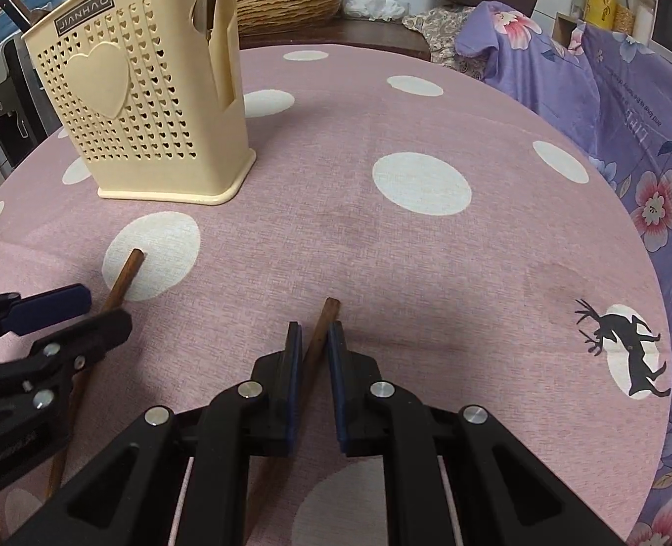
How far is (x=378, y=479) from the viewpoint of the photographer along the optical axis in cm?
9.7

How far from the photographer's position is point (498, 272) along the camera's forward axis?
0.15m

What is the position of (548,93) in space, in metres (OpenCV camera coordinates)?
(0.406, -0.321, 0.386)

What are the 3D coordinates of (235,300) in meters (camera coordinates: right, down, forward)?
(-0.048, 0.014, 0.140)

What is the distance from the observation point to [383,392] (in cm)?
7.7

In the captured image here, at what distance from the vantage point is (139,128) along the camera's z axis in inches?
5.31

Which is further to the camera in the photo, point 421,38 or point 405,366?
point 421,38

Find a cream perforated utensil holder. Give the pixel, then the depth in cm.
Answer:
[140, 98], 11.6 cm

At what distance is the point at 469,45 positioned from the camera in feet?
1.24

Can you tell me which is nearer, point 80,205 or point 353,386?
point 353,386

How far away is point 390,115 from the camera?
25.1 cm

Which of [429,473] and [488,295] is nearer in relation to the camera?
[429,473]

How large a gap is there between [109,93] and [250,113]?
160 mm

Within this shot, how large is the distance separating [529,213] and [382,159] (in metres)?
0.12

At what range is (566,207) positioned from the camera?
0.622ft

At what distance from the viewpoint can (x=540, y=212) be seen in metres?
0.18

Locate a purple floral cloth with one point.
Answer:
[610, 108]

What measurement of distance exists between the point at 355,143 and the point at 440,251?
0.379 feet

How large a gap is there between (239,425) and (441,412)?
5.3 cm
